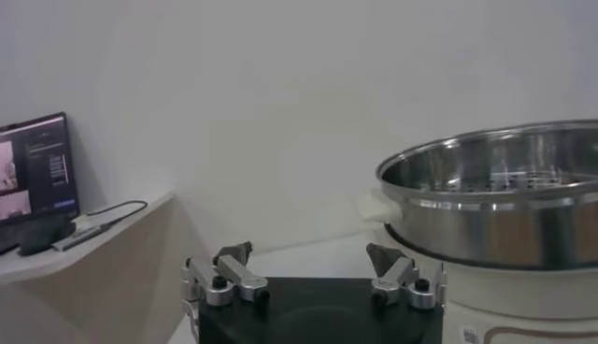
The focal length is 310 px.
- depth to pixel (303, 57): 67 cm
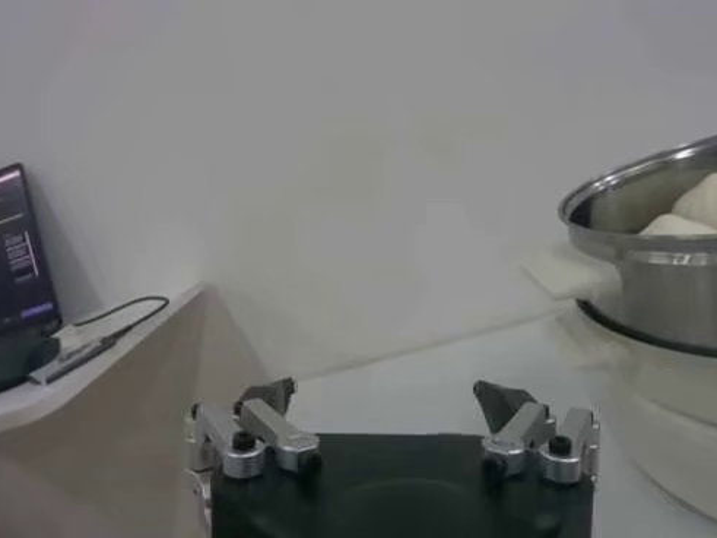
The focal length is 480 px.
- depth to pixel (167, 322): 77 cm
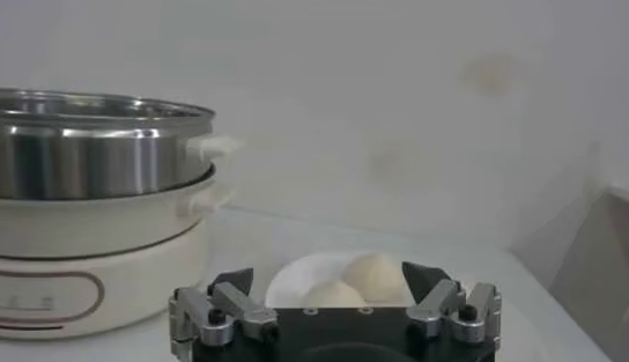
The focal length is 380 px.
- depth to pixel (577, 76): 65 cm
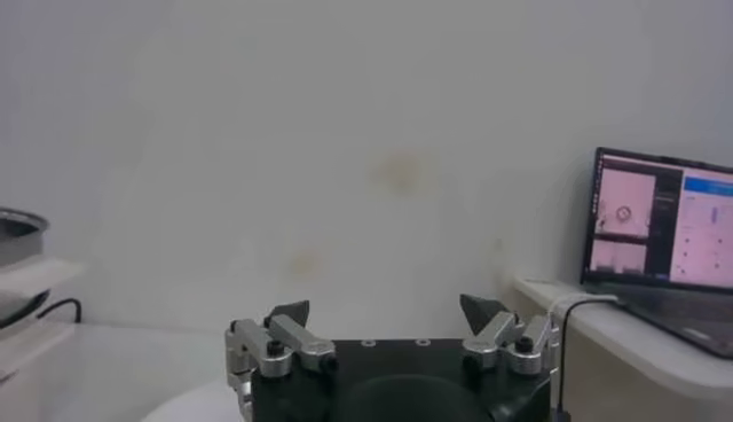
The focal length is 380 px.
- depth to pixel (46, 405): 43 cm
